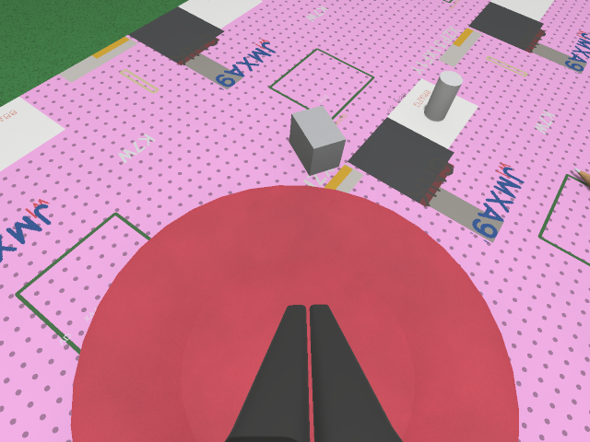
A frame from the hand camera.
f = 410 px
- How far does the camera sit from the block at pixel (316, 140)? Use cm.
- around 24.1cm
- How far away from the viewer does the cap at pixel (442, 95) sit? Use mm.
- around 275mm
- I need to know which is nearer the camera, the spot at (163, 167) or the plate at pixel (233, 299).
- the plate at pixel (233, 299)
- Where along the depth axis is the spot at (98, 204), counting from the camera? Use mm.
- around 235mm
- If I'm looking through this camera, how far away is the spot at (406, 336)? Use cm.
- around 20.2cm
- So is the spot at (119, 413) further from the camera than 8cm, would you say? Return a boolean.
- true
